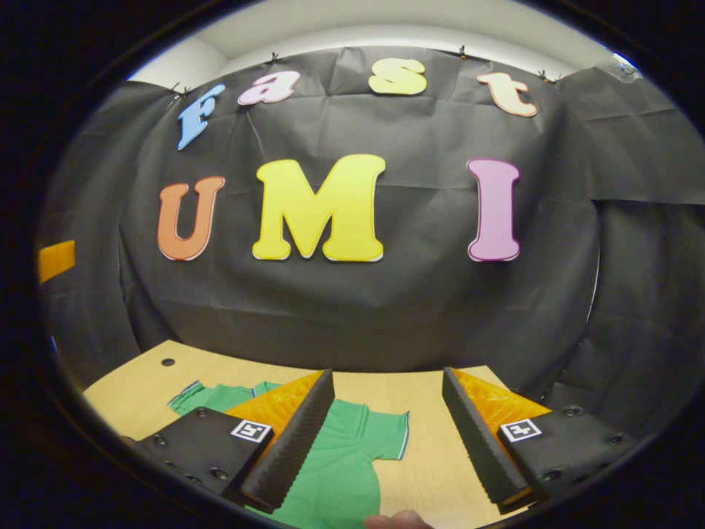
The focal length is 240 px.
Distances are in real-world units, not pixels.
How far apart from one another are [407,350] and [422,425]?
253 mm

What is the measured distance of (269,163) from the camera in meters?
0.605

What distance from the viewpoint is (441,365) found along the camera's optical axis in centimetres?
58.0

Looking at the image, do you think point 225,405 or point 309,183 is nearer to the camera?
point 225,405

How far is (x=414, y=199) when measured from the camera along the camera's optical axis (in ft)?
1.819

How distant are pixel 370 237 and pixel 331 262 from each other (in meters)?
0.119

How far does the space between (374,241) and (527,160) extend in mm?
554

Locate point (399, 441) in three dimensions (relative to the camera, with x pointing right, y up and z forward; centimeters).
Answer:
(7.3, -37.9, 31.3)

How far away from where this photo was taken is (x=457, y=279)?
0.542 m

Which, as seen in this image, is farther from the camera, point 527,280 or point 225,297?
point 225,297

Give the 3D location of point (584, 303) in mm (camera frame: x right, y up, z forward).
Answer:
(738, -137, 463)

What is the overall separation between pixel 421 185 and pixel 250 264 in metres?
0.514

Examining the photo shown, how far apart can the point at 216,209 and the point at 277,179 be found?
0.723ft

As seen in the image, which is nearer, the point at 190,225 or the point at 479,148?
the point at 479,148

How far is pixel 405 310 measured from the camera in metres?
0.566

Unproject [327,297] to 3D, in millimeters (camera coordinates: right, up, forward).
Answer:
(-65, -95, 586)

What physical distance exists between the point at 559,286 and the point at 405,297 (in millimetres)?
483

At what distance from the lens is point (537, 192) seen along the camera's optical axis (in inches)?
19.24

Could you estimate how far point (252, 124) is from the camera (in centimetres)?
60.2

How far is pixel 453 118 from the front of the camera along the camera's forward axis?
0.550 metres

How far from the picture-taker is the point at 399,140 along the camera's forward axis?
1.859ft
